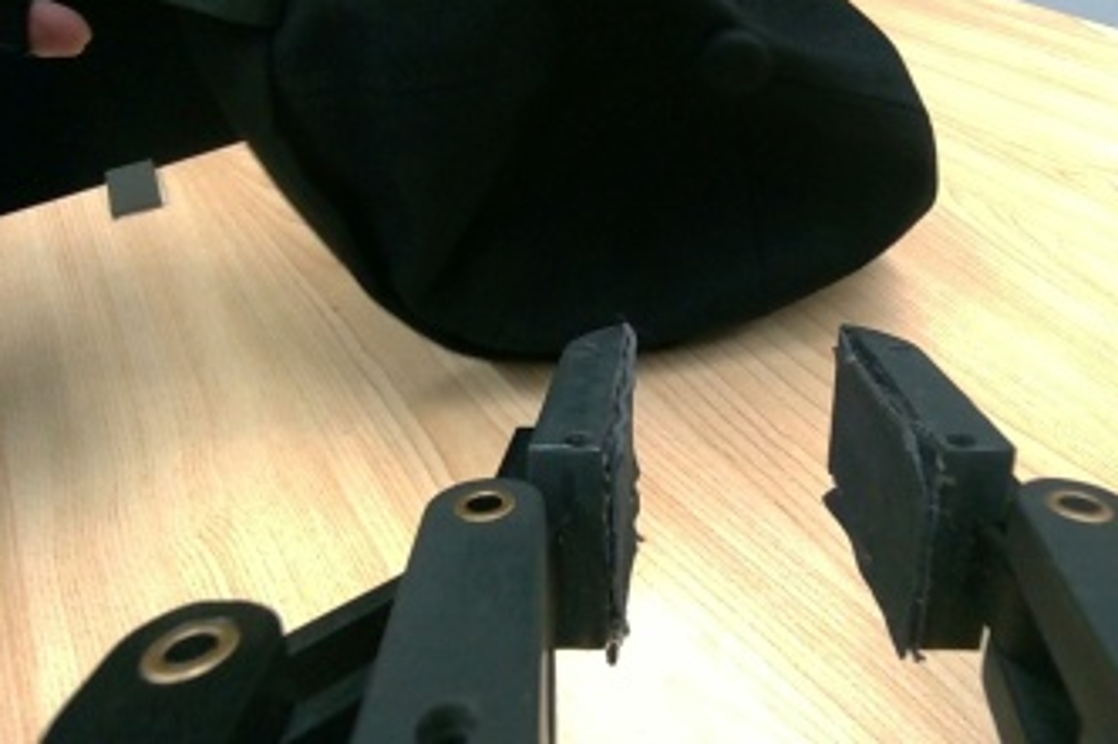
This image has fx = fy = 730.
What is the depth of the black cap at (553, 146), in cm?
21.8
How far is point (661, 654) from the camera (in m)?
0.176
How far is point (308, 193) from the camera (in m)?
0.199
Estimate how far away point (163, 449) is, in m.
0.227
